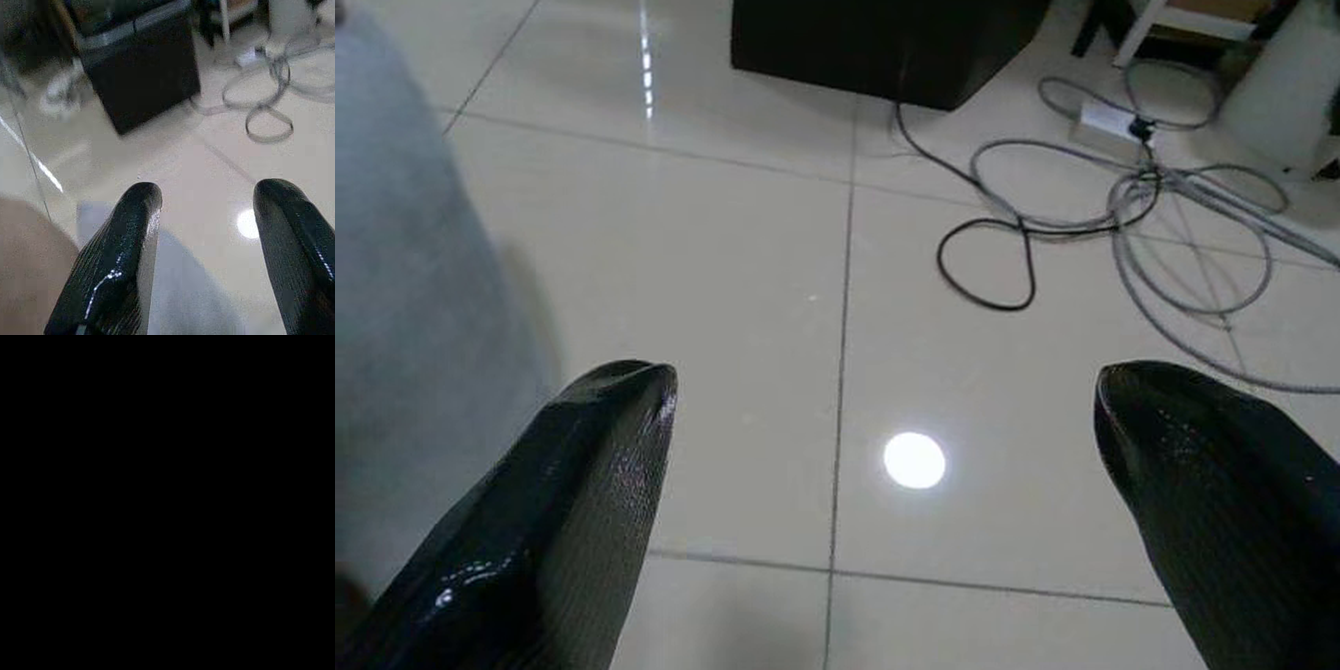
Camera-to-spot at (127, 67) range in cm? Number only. 92.3
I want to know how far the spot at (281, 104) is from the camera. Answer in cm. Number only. 96.8
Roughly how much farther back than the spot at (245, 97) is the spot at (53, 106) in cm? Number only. 27.3
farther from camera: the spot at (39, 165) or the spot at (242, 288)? spot at (39, 165)
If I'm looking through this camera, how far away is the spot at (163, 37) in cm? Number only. 92.1
